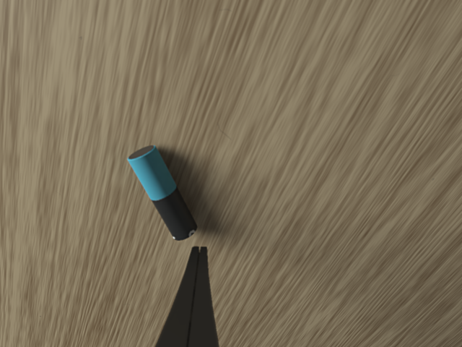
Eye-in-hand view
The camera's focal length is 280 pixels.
How distant is the battery from the gripper fingertips?
1) 74 mm
2) 7 mm
3) 34 mm
4) 15 mm
3)
what's the forward distance to the surface at column 40, row 106 from the fingertips along the gripper's axis
1) 17 mm
2) 171 mm
3) 37 mm
4) 80 mm
3)
tool tip to the surface at column 400, row 270, in tool frame
1) right 123 mm; down 51 mm; forward 34 mm
2) left 123 mm; up 51 mm; forward 34 mm
3) left 123 mm; down 51 mm; forward 34 mm
4) right 123 mm; up 51 mm; forward 34 mm
1)
